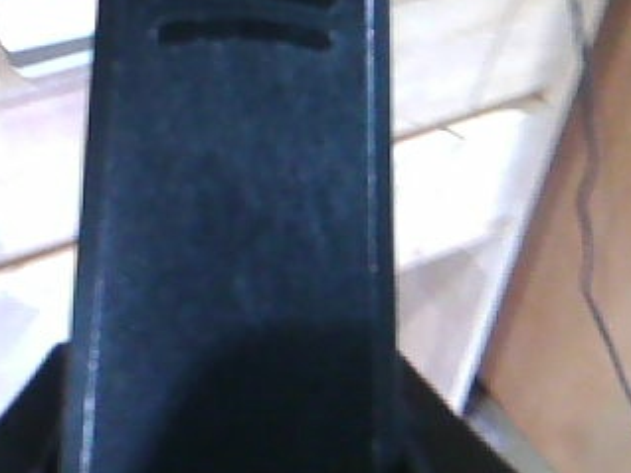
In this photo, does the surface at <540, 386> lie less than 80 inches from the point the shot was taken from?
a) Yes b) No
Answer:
a
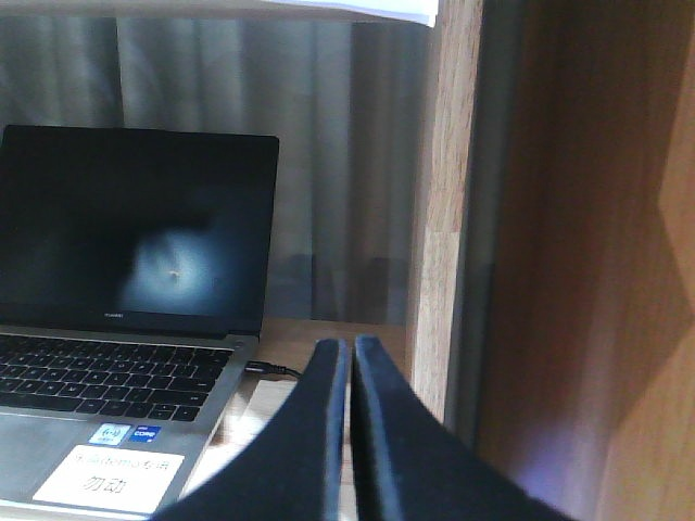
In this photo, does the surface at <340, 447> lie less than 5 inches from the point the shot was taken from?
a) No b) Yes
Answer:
b
